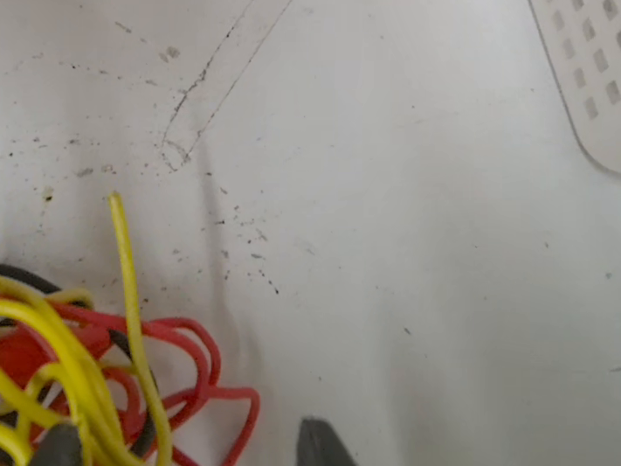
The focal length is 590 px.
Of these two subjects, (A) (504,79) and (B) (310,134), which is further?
(A) (504,79)

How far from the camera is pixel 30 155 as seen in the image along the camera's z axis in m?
0.18

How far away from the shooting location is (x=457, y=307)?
212 millimetres

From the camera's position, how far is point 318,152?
0.679 ft

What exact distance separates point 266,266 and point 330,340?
0.03 m

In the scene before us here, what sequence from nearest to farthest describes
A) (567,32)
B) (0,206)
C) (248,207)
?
(0,206) < (248,207) < (567,32)

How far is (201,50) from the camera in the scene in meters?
0.20

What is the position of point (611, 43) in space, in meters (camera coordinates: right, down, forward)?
(0.090, -0.056, 0.196)

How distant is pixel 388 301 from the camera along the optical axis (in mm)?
205

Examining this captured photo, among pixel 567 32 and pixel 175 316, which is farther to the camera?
pixel 567 32

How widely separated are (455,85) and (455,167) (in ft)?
0.10

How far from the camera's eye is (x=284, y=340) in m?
0.19

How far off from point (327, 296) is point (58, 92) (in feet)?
0.35

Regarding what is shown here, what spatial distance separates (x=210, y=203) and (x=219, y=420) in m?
0.06

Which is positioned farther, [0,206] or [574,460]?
[574,460]

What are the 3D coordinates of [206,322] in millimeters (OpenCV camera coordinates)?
(-33, 25, 186)

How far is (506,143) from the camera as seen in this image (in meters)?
0.23

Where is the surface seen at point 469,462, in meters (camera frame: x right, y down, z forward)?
(0.044, 0.062, 0.204)

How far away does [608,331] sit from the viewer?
0.746ft

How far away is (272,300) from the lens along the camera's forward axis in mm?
193

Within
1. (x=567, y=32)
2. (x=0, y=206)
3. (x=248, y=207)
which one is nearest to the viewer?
(x=0, y=206)

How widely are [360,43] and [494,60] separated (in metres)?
0.05

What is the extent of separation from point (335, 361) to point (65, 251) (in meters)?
0.09
